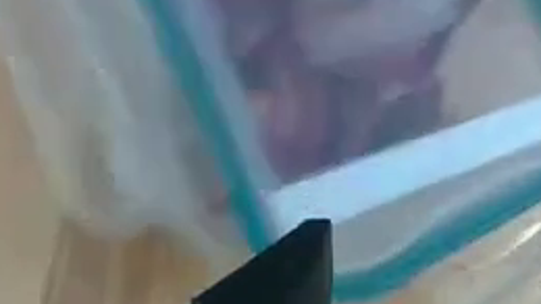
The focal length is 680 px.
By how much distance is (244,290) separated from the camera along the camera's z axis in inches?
3.13

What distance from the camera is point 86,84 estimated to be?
0.216m

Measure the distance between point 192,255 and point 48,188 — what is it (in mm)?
44

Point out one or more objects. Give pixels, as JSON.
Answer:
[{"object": "box", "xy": [342, 5]}]

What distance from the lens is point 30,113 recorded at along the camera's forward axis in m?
0.209

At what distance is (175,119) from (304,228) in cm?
12.3

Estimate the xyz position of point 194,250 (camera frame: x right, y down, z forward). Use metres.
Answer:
(-0.021, 0.029, 0.207)

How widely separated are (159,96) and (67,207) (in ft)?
0.141

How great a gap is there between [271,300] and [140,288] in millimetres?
131

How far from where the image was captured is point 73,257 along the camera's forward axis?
0.654 ft

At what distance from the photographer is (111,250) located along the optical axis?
0.202 meters

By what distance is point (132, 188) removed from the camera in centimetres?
20.9

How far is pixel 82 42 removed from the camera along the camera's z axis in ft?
0.721

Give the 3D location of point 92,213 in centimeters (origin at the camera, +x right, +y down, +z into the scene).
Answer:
(-5.0, 1.7, 20.4)

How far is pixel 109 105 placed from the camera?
21.5cm
